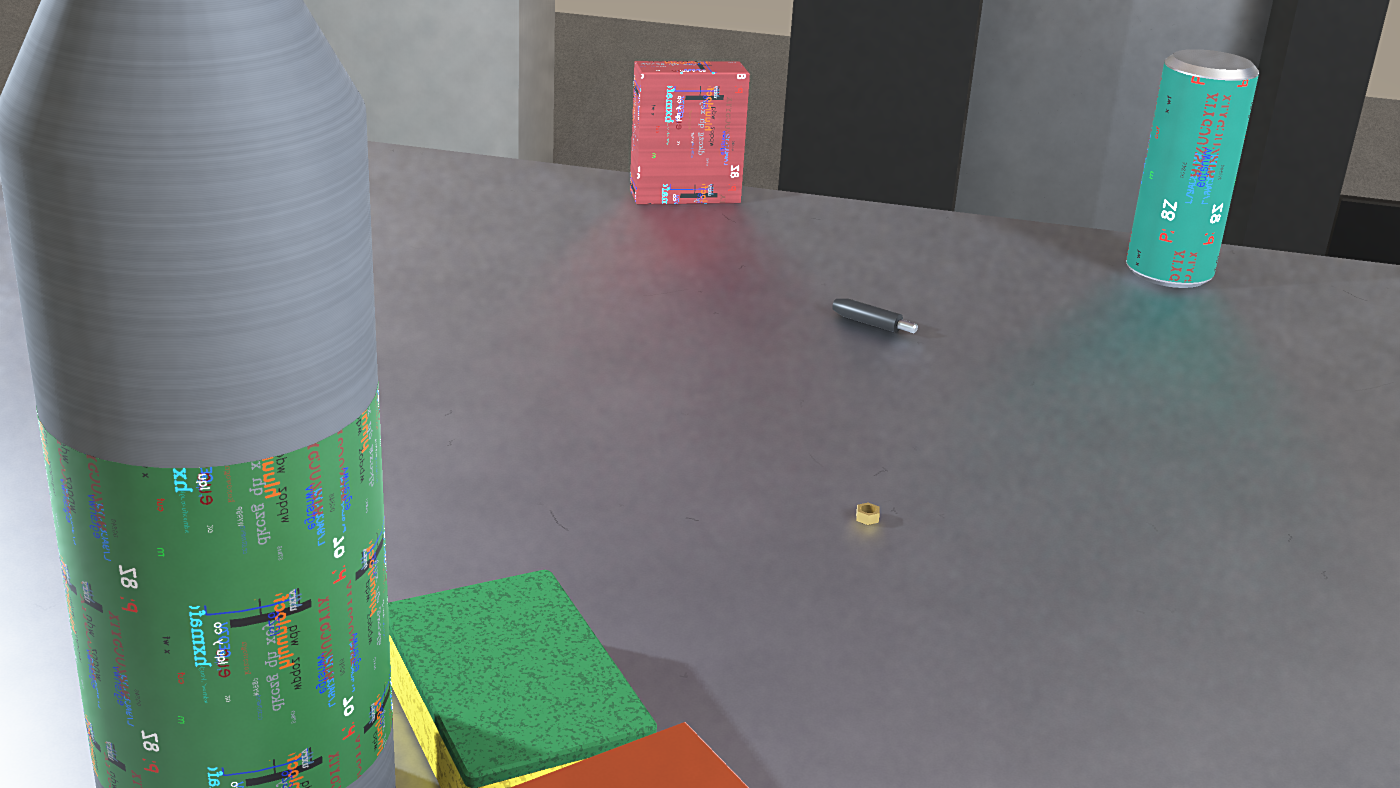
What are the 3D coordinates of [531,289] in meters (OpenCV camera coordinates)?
(-0.096, -0.059, 0.880)

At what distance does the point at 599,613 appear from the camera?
60.1cm

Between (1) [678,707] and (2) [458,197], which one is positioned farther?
(2) [458,197]

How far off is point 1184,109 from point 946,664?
44.5cm

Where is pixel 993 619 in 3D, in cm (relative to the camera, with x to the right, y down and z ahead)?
(11.6, 8.9, 61.2)

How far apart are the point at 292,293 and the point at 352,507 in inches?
2.72

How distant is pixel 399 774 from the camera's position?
51.3 centimetres

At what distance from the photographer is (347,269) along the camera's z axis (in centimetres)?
38.7

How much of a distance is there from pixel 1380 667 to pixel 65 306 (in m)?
0.490

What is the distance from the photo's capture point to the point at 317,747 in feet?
1.422

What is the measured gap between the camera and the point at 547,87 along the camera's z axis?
372.9 cm

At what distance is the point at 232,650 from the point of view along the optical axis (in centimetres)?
40.6

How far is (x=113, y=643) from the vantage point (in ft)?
1.341

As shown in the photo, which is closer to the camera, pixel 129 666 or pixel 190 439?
pixel 190 439

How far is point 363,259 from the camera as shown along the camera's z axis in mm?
396

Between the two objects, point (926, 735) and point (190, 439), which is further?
point (926, 735)

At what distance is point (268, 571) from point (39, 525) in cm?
28.4
